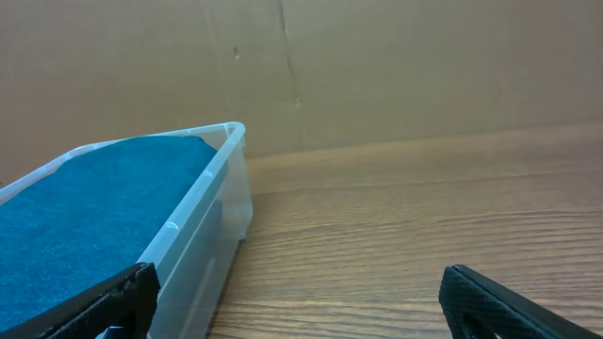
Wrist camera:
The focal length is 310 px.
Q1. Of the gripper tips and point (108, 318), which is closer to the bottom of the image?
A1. Point (108, 318)

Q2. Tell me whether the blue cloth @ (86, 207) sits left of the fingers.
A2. Yes

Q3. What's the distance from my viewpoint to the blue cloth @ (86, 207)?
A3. 28.5 centimetres

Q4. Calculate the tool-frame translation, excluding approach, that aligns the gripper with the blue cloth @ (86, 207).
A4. 20.1 centimetres to the left / 8.1 centimetres down

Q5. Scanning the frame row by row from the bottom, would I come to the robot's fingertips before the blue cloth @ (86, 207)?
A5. Yes

